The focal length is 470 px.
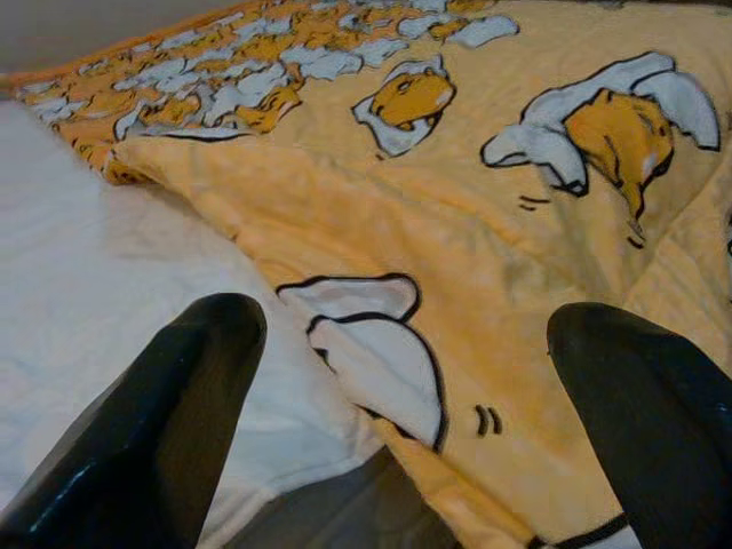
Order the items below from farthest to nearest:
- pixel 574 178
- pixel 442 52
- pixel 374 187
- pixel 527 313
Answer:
1. pixel 442 52
2. pixel 574 178
3. pixel 374 187
4. pixel 527 313

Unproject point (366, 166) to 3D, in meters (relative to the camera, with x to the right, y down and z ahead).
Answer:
(-0.003, -0.108, 0.467)

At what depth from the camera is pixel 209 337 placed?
7.7 cm

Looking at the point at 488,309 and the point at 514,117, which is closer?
the point at 488,309

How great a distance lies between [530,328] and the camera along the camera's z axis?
0.30 meters

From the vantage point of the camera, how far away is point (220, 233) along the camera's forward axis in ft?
1.47

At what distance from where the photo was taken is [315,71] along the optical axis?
0.75m

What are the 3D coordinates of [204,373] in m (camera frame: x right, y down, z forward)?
(-0.026, 0.015, 0.072)

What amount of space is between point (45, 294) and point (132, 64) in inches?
32.18

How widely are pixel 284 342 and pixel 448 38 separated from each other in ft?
2.00

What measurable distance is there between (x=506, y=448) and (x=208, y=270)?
0.929ft

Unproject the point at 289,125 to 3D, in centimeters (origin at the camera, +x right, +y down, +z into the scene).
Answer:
(-10.2, -19.1, 59.5)

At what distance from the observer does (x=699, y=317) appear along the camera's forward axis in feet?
1.28

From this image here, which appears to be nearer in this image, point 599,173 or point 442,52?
point 599,173

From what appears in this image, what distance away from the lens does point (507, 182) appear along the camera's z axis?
0.42 m

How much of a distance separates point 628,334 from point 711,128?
0.59 m

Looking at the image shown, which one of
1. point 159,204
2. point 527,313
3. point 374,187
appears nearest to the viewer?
point 527,313

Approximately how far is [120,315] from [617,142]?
503 millimetres

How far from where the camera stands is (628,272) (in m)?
0.41

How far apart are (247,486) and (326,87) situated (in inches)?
22.47

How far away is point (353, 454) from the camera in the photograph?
30.3 centimetres

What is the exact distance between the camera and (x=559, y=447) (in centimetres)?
26.5

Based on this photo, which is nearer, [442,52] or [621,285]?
[621,285]
